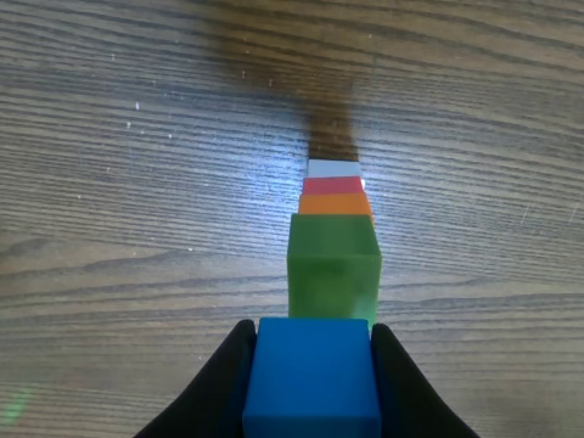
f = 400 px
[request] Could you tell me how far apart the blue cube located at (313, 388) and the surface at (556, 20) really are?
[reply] 19.0 cm.
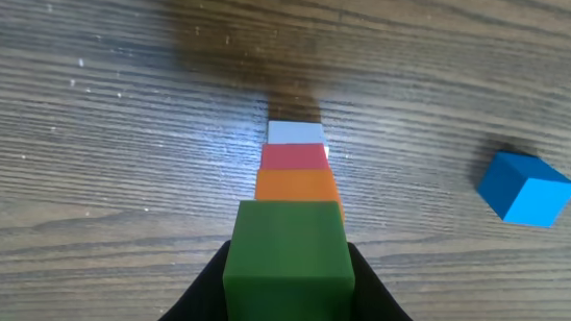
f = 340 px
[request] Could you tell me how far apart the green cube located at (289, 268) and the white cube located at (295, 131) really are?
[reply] 9.3 cm.
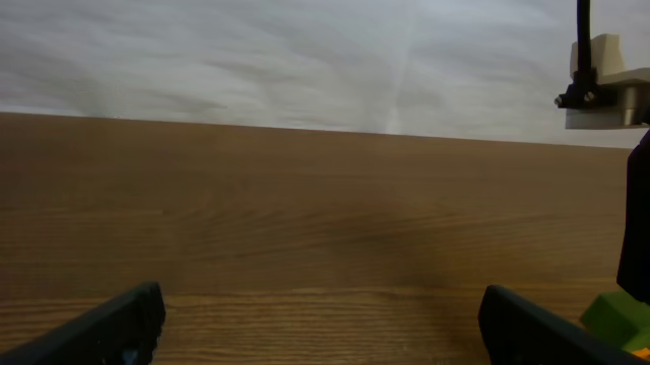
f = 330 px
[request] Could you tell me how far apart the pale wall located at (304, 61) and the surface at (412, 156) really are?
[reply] 25.4 cm.
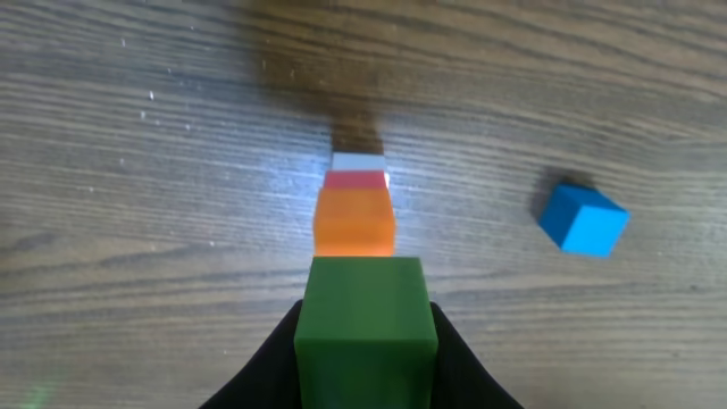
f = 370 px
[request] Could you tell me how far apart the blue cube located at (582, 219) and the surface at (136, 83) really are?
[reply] 21.8 cm.
